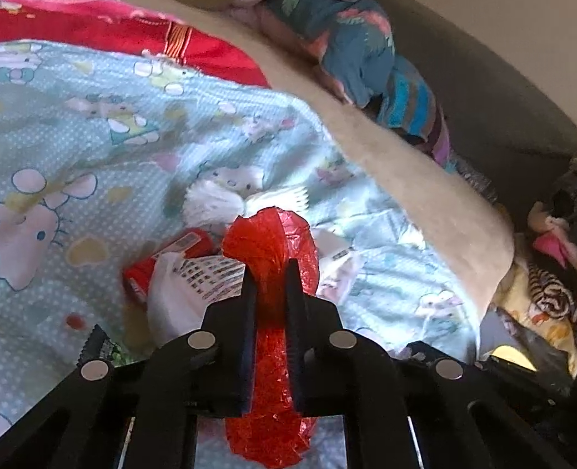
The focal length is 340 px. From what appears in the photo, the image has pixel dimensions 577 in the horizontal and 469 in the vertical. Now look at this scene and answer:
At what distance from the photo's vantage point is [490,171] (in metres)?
1.469

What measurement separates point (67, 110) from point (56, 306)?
23.3 centimetres

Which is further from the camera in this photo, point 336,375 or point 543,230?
point 543,230

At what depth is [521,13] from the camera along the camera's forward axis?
131.8 centimetres

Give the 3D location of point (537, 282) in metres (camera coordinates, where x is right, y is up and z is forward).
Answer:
(0.865, -0.194, 0.951)

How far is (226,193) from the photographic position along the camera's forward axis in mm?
311

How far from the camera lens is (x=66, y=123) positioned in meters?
0.282

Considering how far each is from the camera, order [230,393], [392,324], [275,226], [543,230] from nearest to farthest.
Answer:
[230,393] → [275,226] → [392,324] → [543,230]

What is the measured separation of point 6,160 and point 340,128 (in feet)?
2.642

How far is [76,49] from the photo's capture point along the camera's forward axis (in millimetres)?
344

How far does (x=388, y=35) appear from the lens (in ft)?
3.383

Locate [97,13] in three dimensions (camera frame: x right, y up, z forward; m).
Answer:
(-0.407, 0.464, 0.533)

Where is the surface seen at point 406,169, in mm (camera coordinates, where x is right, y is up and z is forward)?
(337, 177, 923)

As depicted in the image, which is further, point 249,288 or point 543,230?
point 543,230

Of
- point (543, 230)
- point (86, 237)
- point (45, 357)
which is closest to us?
point (45, 357)

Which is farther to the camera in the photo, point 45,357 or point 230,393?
point 45,357

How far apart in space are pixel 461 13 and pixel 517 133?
857mm

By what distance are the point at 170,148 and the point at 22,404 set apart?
28.3cm

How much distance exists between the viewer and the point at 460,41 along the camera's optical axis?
1.496 metres

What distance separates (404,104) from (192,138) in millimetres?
994

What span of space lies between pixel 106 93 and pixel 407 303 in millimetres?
475

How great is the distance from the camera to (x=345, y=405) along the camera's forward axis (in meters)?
0.068

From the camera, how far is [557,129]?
1257mm
